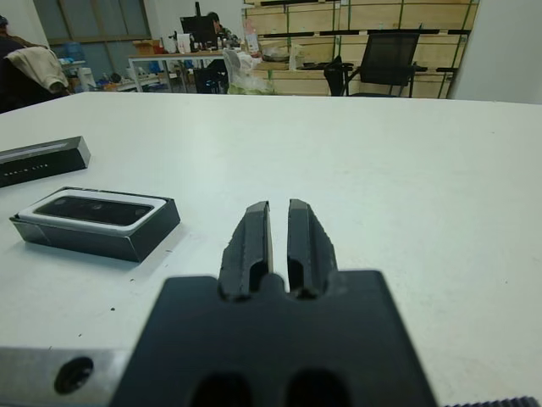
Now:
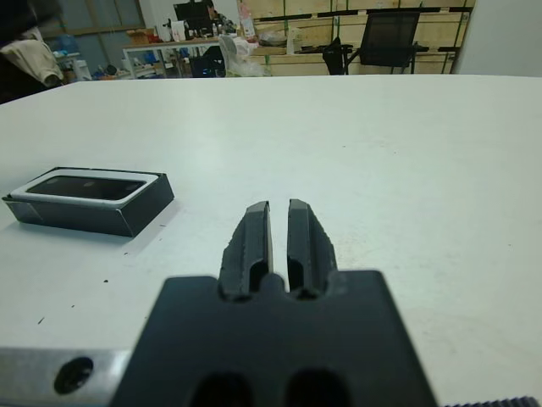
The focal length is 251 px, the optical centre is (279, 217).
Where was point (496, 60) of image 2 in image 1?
[493, 81]
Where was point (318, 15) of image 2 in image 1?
[320, 33]
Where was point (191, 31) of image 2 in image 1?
[197, 44]
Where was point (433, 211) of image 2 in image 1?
[433, 244]
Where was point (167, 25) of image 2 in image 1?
[173, 36]
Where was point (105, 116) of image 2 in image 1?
[111, 130]
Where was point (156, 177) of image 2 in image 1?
[164, 202]
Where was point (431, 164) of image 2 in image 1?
[431, 194]
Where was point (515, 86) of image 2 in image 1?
[512, 113]
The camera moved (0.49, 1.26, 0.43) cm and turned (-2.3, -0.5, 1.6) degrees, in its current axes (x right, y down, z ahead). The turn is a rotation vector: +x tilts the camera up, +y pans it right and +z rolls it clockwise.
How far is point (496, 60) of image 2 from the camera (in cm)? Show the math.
In image 1: (493, 81)
Lens distortion: too large to triangulate
Depth: about 191.2 cm
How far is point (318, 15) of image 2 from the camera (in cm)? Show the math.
In image 1: (320, 33)
Lens distortion: small
With the camera's turn undone = (320, 33) rotated by (2.3, 0.5, -1.6) degrees = (318, 16)
Shift in y = 16 - 15 = 1 px, too small to triangulate
Depth: about 225.6 cm
